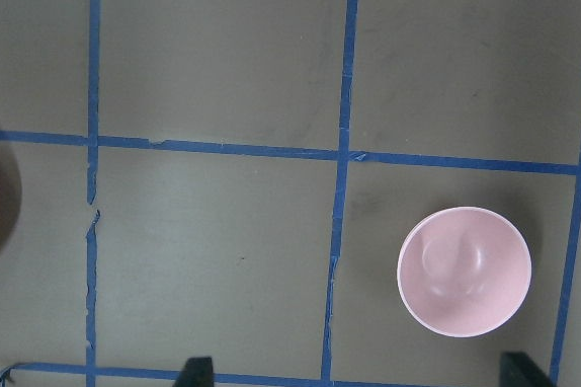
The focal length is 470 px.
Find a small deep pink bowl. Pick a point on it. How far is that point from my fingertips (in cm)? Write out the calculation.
Where the fingertips would meet: pixel (353, 365), depth ≈ 16.0 cm
Small deep pink bowl: pixel (464, 260), depth ≈ 46.9 cm
Forward = object depth - fingertip depth = 46.9 - 16.0 = 30.9 cm
Right of the fingertips ≈ 13.3 cm
Down from the fingertips ≈ 0.7 cm
Total distance = sqrt(forward^2 + right^2 + down^2) = sqrt(30.9^2 + 13.3^2 + 0.7^2) = 33.6 cm
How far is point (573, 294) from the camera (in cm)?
47.7
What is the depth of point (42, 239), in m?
0.468
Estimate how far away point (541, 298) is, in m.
0.478
